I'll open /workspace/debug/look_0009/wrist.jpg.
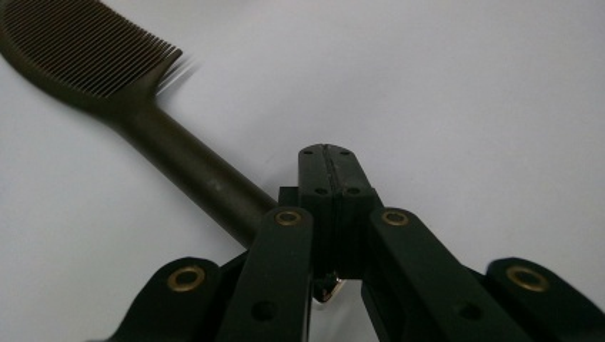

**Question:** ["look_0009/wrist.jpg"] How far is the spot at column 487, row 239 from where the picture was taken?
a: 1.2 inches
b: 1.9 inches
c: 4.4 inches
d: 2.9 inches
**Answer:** c

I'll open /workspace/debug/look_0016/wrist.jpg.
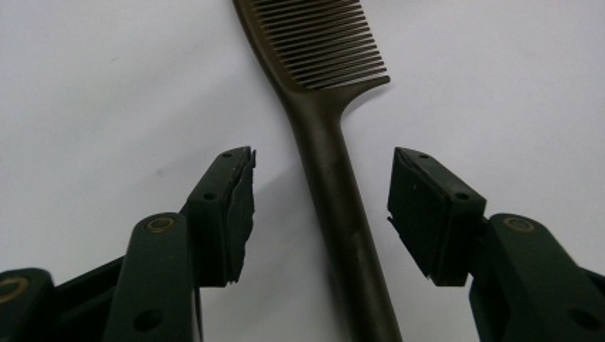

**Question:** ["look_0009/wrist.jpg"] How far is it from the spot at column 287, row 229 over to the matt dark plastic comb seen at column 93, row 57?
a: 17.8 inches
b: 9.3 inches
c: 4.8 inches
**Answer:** c

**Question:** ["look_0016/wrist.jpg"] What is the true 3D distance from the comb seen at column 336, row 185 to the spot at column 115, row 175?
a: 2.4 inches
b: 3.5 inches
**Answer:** b

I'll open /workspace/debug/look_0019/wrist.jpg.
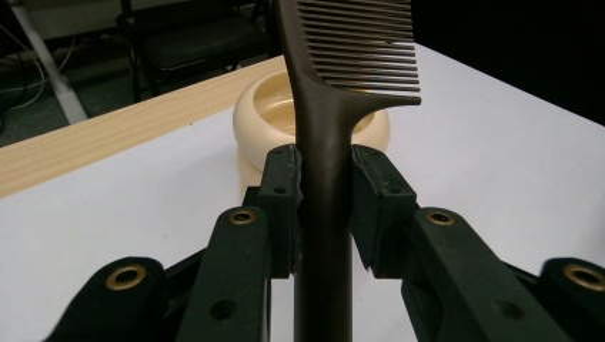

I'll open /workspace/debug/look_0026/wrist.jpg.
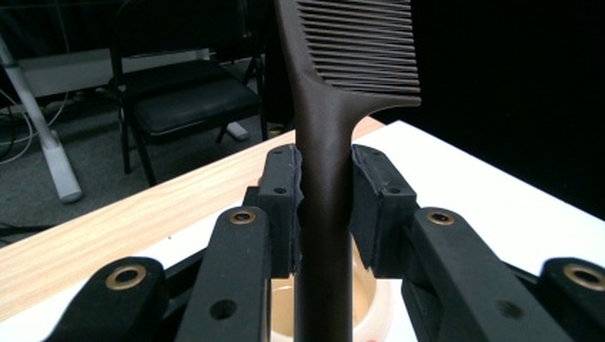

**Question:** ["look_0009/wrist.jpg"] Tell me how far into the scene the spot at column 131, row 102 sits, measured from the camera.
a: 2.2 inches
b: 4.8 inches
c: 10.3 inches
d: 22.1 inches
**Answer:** b

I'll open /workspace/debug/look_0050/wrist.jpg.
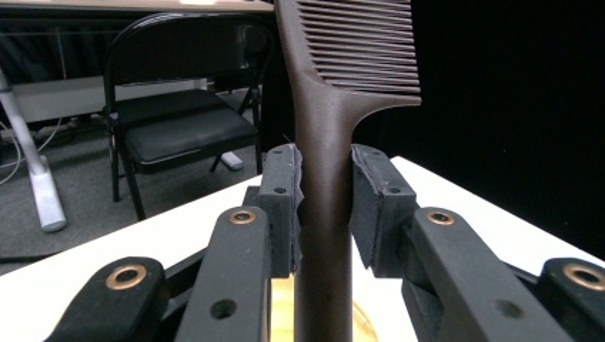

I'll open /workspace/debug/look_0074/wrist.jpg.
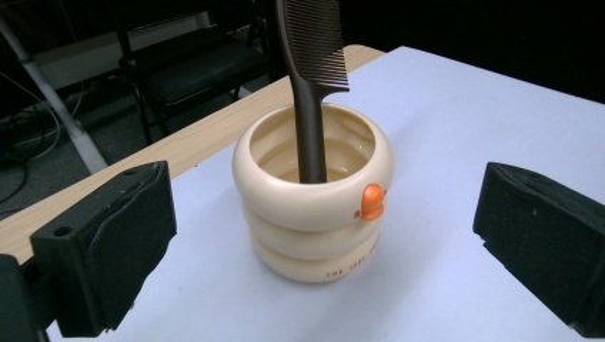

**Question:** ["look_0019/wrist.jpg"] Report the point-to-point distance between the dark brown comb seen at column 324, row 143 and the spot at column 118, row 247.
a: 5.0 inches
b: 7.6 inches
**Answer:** b

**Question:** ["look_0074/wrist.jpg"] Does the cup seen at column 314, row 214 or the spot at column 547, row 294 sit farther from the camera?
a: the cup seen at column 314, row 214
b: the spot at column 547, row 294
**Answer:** a

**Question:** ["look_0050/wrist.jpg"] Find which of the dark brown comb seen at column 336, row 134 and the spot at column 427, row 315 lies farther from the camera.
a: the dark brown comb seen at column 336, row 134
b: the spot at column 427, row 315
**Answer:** a

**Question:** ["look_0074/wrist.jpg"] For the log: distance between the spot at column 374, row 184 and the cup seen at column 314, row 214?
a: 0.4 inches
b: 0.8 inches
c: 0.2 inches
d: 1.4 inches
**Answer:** d

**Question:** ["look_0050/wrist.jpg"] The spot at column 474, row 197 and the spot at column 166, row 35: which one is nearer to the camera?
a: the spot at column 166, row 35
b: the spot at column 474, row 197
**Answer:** b

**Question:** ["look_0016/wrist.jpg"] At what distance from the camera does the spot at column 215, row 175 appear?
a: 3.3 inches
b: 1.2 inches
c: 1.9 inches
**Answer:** a

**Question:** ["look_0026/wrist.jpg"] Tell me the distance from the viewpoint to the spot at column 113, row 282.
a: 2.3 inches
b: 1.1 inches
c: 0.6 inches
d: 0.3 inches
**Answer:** a

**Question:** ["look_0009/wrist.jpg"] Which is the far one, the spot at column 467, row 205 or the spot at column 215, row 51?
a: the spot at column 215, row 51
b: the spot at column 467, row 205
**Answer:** a

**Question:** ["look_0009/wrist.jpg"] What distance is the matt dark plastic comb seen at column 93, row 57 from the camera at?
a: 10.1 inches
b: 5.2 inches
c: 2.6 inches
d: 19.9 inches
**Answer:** b

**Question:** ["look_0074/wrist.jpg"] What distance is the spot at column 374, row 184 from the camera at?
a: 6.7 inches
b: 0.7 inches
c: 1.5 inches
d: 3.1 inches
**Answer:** a

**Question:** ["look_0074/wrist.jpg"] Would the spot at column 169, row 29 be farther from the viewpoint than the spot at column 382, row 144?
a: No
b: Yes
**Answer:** b

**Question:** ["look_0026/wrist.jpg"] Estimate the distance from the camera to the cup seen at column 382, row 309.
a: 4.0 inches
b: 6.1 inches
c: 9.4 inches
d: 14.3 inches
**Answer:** b

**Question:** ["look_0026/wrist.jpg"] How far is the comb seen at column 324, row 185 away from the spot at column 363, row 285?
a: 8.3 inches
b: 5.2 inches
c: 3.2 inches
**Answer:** b

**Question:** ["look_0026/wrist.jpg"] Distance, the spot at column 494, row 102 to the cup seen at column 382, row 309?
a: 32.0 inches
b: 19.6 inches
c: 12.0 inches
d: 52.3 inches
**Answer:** a

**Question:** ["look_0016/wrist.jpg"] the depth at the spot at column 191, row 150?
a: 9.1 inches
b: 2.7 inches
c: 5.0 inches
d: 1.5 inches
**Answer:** c

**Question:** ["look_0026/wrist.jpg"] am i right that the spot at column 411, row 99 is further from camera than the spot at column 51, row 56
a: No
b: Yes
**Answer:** a

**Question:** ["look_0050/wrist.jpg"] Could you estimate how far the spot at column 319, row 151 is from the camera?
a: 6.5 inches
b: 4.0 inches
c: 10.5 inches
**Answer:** b

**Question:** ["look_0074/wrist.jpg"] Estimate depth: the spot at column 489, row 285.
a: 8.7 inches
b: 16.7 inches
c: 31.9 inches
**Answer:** a

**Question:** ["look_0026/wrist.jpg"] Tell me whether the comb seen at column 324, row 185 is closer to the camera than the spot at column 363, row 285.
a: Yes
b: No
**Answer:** a

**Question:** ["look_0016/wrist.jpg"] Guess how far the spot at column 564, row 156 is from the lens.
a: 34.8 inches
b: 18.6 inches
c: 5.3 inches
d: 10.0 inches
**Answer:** c

